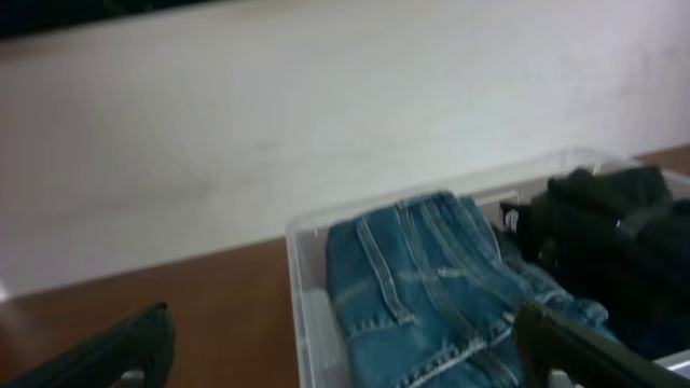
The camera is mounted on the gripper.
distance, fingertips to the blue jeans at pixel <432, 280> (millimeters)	245
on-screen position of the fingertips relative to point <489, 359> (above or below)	above
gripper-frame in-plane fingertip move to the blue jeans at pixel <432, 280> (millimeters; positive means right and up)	(80, -140)
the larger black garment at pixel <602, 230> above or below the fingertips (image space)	above
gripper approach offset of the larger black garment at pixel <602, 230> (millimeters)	178
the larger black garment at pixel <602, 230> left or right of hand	right
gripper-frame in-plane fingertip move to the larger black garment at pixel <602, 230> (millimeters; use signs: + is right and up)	(215, -82)
